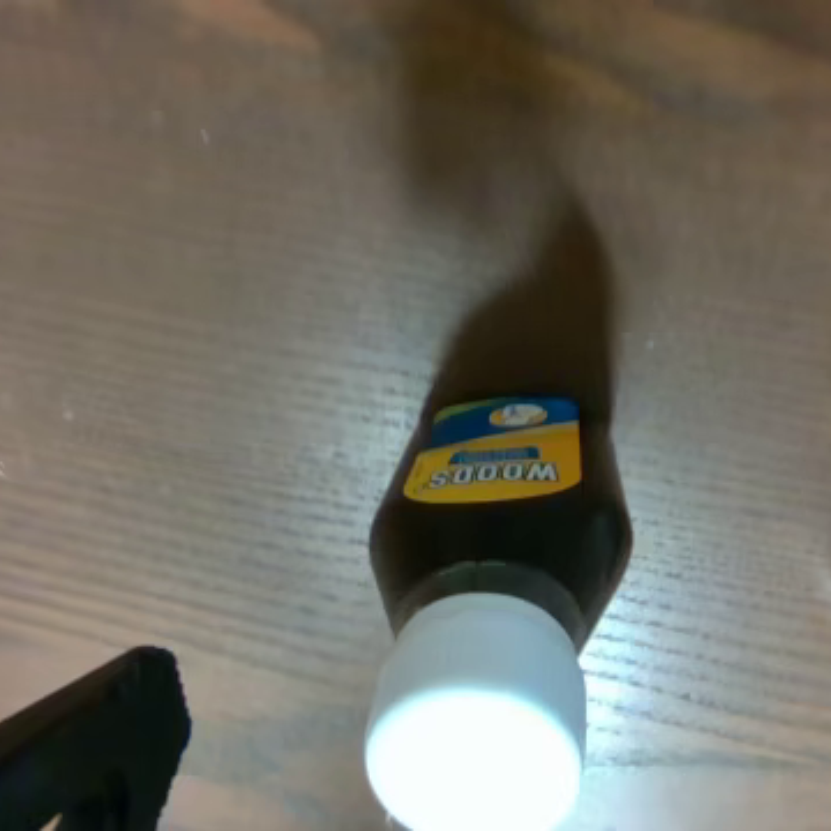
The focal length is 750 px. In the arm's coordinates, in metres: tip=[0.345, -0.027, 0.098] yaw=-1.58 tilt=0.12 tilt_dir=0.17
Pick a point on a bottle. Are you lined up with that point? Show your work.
Bottle: pixel (502, 518)
Where the gripper would land: (504, 672)
Error right in the picture ≈ -0.002 m
Error up in the picture ≈ 0.003 m
Picture right, in the arm's axes = (cos(yaw), sin(yaw)) = (cos(-1.58), sin(-1.58)) = (-0.009, -1.000)
Picture up, in the arm's axes = (-sin(yaw), cos(yaw)) = (1.000, -0.009)
Move = error right × picture right + error up × picture up = -0.002 × (-0.009, -1.000) + 0.003 × (1.000, -0.009) = (0.003, 0.002) m
New position = tip + move = (0.345, -0.027) + (0.003, 0.002) = (0.348, -0.025) m
Distance to move = √(0.003² + 0.002²) = 0.004 m
Lined up (within 0.02 m)? 0.004 < 0.02, so yes
